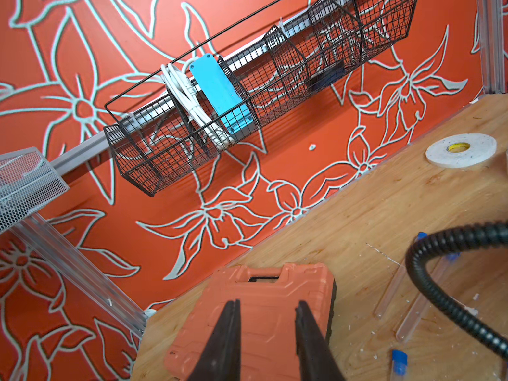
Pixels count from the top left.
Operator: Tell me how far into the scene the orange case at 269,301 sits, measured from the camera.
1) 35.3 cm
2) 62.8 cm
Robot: 1
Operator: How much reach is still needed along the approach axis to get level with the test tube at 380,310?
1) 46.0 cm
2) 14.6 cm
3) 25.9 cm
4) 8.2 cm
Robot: 2
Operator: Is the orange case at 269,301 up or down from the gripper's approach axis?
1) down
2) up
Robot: 1
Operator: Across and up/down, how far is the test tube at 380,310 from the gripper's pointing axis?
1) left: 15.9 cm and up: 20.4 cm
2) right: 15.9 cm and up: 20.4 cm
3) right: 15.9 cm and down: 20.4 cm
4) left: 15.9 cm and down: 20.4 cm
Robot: 3
